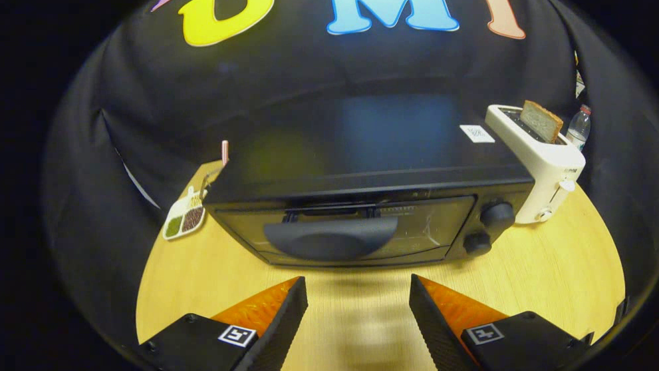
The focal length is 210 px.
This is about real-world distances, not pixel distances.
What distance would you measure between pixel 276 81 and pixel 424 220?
535 millimetres

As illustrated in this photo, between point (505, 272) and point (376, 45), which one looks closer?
point (505, 272)

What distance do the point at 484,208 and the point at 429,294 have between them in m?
0.09

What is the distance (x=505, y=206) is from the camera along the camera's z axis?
12.3 centimetres

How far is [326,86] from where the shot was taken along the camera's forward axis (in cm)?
50.7

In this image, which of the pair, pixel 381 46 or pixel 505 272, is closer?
pixel 505 272

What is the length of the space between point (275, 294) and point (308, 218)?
68 millimetres

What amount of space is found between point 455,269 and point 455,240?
0.232 ft

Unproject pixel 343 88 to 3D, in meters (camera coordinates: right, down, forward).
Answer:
(0.028, -0.291, 0.511)

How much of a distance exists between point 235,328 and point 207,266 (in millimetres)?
268

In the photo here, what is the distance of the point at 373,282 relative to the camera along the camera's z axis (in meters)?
0.22

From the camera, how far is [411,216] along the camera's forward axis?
0.15 meters

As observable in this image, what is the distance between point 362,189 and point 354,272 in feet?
0.51

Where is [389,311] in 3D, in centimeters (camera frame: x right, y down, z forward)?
(5.7, 15.1, 18.0)

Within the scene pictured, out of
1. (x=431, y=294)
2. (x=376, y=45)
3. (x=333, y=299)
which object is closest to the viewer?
(x=431, y=294)

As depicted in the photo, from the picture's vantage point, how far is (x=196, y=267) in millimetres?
275

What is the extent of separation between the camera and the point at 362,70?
18.72 inches

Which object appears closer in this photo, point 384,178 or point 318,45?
point 384,178

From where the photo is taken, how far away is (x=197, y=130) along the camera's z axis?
0.57 metres

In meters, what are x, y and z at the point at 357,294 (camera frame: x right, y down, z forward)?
(0.027, 0.138, 0.209)

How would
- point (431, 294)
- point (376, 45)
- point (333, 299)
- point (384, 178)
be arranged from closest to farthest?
point (431, 294), point (384, 178), point (333, 299), point (376, 45)

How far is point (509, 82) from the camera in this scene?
0.43m

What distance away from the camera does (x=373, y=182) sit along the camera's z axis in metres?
0.14
